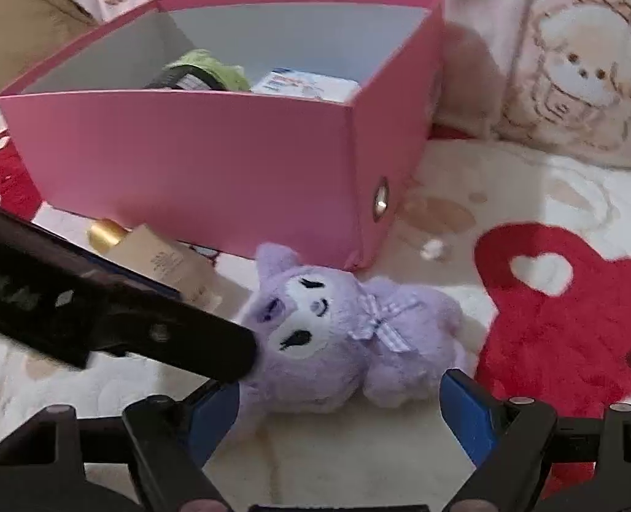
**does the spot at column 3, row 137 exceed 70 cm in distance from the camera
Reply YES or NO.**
NO

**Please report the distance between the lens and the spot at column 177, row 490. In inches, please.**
2.4 in

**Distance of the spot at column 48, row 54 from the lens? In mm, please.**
475 mm

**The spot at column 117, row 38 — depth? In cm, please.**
36.5 cm

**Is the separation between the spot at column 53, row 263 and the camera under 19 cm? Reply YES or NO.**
YES

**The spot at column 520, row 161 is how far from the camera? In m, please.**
0.315 m

